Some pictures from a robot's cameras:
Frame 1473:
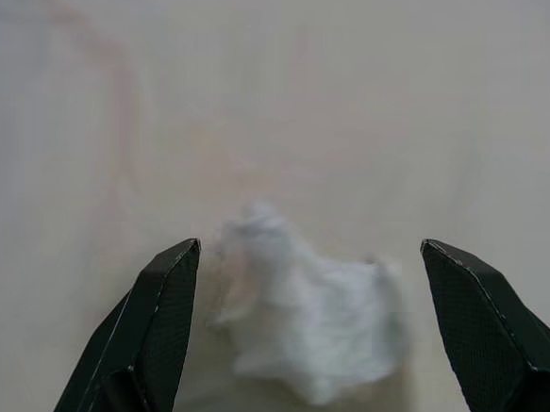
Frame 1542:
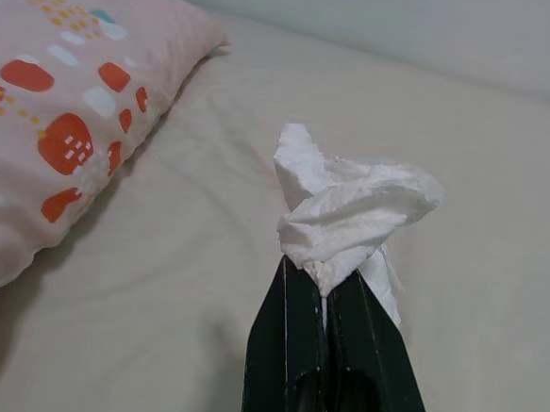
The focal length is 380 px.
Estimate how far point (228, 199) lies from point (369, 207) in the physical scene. 0.28 metres
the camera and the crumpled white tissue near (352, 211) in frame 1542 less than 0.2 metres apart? yes
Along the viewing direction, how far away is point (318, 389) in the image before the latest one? 0.09 metres
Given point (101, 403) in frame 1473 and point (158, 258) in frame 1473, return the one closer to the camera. point (101, 403) in frame 1473
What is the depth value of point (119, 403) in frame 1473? 0.07 metres
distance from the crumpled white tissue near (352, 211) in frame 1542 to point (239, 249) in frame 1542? 0.23 metres
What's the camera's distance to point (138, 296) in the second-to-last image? 0.08 metres
